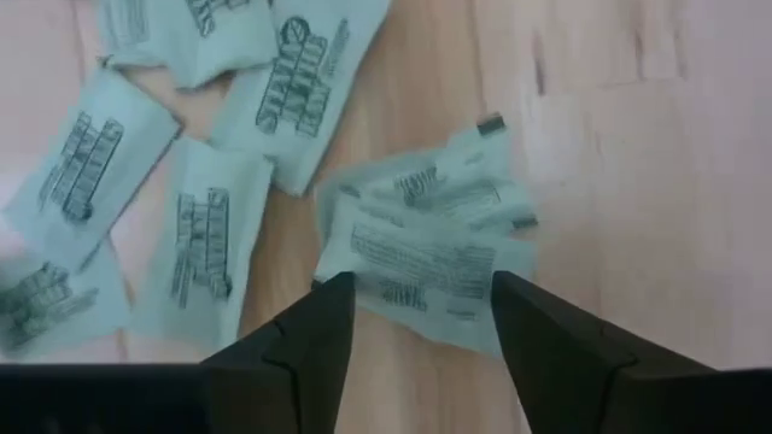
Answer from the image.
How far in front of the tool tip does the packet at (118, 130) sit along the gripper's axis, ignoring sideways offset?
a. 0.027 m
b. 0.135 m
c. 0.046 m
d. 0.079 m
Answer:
a
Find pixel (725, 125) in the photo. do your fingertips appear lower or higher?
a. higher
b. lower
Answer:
b
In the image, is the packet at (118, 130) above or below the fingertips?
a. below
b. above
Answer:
b
